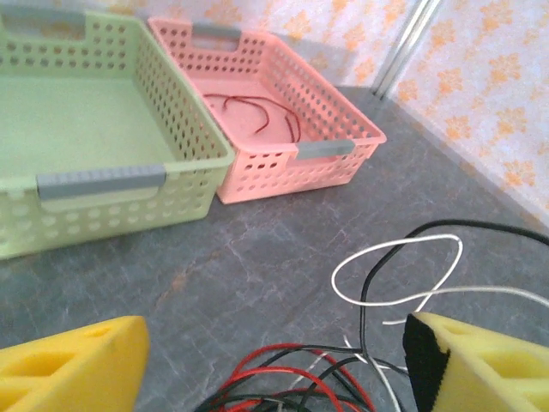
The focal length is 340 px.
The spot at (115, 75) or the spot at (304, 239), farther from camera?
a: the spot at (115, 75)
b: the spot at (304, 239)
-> a
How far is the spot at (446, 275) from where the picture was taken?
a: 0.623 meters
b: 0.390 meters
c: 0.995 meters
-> b
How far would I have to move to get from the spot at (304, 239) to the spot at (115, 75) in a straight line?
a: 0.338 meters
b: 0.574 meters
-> a
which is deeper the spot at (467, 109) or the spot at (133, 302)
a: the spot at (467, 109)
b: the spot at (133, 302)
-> a
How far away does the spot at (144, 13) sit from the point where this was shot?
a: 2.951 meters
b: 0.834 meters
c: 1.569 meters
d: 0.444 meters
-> d
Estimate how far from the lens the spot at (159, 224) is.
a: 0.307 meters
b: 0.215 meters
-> a
